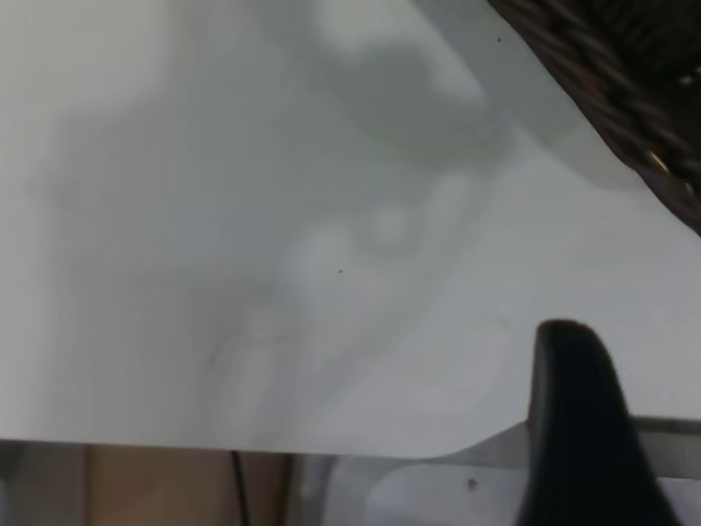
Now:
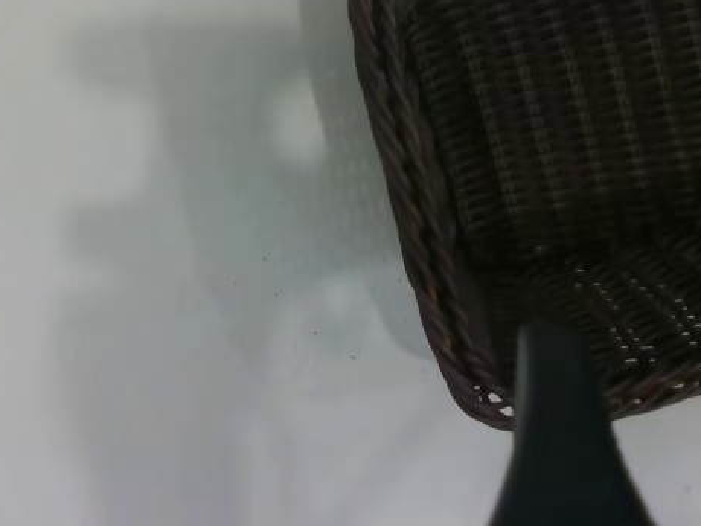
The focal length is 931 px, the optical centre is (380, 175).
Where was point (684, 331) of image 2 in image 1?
out of view
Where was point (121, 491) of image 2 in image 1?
[177, 90]
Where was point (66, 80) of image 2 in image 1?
out of view
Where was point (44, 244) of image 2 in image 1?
out of view
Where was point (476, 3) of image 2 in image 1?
out of view
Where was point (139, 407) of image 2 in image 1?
out of view
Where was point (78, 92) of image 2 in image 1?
out of view
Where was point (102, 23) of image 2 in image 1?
out of view
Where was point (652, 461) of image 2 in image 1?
out of view
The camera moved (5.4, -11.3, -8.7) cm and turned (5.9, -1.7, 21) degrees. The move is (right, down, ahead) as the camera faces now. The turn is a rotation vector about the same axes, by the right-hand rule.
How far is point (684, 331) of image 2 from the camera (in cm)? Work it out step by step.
Match in image 1: out of view, so can't triangulate
Estimated depth ≈ 36.9 cm
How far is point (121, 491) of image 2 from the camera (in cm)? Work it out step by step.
Match in image 1: (177, 90)
Lens distortion: small
Corrected for the turn = (177, 90) rotated by (-5.9, 1.7, -21) degrees = (206, 257)
Disparity in y = 257 - 491 = -234 px
Pixels from centre = 257 - 175 = 82 px
Depth = (focal length × move down - pixels from centre × move ahead) / disparity = (931 × (-11.3) - 82 × (-8.7)) / (-234) = (-10520.3 - (-713.4)) / (-234) = -9806.9 / (-234) = 41.9 cm
